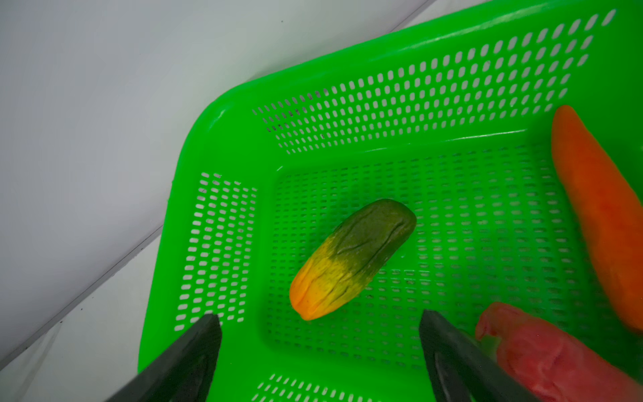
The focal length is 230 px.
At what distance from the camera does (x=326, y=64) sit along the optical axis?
17.5 cm

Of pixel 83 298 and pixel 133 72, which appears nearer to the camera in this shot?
pixel 133 72

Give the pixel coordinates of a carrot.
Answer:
(598, 208)

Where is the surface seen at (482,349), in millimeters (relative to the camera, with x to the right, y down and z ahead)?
(106, 94, 145)

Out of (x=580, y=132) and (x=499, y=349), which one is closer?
(x=499, y=349)

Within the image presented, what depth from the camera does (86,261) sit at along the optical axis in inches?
14.05

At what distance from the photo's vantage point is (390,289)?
203 mm

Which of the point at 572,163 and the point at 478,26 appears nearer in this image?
the point at 478,26

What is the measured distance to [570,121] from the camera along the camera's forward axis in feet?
0.54

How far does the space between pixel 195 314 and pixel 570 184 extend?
308 mm

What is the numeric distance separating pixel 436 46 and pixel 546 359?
0.18 metres

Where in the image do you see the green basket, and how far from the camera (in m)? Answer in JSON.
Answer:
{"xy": [208, 146], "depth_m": 0.212}

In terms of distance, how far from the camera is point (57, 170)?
0.768 feet

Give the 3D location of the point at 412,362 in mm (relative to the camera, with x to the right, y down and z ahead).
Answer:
(77, 128, 183)

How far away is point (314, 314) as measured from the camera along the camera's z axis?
0.19m

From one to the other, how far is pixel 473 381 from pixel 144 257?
421 millimetres

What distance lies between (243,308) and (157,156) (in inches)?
7.86

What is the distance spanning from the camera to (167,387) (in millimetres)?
64

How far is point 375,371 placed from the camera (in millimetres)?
191
